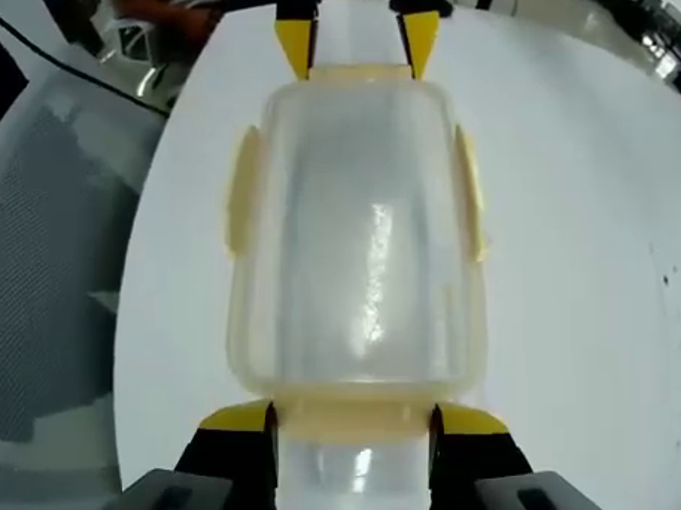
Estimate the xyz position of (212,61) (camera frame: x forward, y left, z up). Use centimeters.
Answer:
(35.4, 17.9, 26.9)

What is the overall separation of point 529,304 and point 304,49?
247 mm

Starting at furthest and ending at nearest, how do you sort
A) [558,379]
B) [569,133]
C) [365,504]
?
1. [569,133]
2. [558,379]
3. [365,504]

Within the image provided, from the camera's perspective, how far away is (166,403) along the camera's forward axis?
8.28 inches

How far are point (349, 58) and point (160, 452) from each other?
456 mm

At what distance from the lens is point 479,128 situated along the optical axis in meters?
0.286

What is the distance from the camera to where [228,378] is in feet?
0.711

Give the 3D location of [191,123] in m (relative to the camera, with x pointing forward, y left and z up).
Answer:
(0.310, 0.170, 0.151)

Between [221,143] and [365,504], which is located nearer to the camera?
[365,504]

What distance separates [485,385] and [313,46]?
25.7cm

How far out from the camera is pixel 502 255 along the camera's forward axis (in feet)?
0.784

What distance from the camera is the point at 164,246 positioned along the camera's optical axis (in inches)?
10.14

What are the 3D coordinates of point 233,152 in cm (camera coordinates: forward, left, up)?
(28.8, 10.6, 10.1)

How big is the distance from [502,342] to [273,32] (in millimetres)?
479

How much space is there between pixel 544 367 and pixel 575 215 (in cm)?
15.5

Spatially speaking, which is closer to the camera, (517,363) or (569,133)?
(517,363)

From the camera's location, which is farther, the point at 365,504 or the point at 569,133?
the point at 569,133

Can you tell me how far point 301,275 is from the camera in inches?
7.57

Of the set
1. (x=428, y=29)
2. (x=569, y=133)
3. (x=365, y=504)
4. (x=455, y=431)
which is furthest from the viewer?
(x=569, y=133)

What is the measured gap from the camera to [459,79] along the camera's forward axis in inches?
12.42

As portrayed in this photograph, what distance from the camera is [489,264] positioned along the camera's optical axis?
23.7cm

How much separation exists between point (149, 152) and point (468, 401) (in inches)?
16.25

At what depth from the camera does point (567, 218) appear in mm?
249
